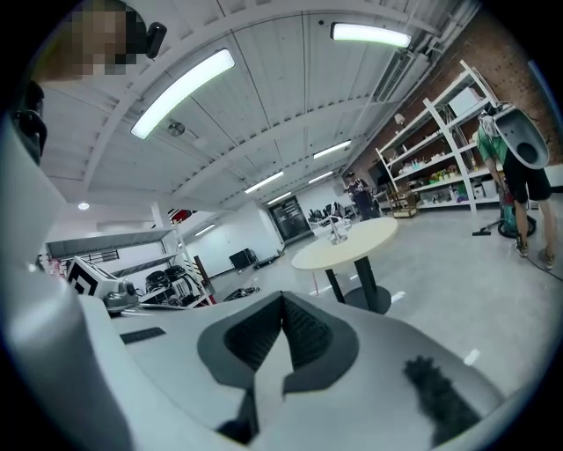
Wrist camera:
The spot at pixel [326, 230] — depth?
2.07 m
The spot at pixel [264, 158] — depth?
3.28 m
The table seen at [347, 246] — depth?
0.93 m
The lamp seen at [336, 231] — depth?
1.12 m
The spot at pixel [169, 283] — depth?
1.39 m
